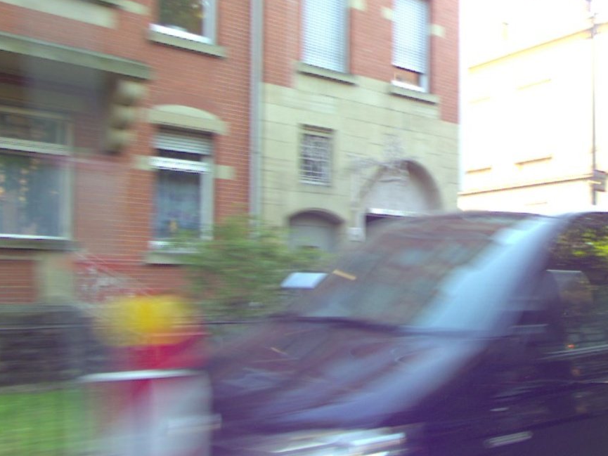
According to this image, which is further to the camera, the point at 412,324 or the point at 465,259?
the point at 465,259

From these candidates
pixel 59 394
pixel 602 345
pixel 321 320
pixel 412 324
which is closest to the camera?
pixel 412 324

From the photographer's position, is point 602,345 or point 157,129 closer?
point 602,345

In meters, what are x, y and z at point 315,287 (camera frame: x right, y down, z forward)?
(0.07, 0.31, 3.75)

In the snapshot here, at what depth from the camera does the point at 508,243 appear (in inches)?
124

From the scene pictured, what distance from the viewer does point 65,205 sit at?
38.1 feet

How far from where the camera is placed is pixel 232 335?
3551 millimetres

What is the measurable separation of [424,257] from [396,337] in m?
0.69

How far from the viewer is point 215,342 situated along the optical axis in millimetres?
3527

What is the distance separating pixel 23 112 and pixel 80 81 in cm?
963

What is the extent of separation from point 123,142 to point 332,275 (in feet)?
27.9

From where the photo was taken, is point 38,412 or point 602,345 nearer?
point 602,345

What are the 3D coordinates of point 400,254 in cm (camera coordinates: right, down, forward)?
(49, 13, 346)

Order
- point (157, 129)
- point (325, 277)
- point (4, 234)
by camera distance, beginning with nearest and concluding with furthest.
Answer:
point (325, 277) < point (4, 234) < point (157, 129)

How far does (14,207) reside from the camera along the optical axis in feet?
38.0

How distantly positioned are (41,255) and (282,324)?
7.06 meters

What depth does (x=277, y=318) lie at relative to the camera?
3.55 m

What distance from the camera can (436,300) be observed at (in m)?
3.00

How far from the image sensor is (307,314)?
11.1 feet

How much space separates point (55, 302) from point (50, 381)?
998 mm

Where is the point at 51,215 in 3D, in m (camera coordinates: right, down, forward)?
(-3.94, -0.16, 11.85)

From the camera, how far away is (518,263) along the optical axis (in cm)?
293

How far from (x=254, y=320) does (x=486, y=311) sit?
5.28ft
